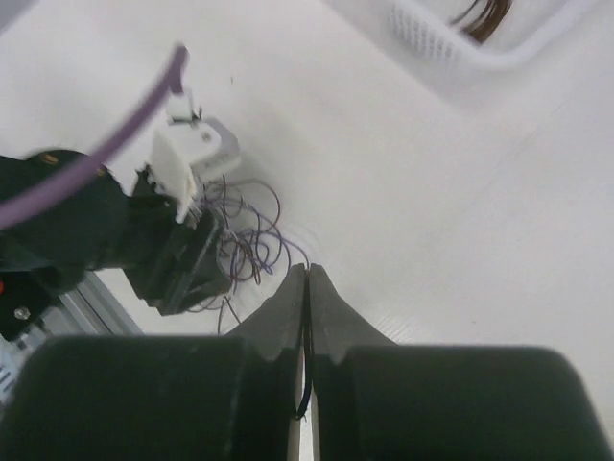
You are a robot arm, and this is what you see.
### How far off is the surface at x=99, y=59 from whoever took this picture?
474 millimetres

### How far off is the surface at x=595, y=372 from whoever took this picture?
351 millimetres

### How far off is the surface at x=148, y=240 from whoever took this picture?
272 millimetres

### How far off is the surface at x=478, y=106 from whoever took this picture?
409 millimetres

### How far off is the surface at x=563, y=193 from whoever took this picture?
383 millimetres

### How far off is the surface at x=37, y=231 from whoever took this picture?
173 millimetres

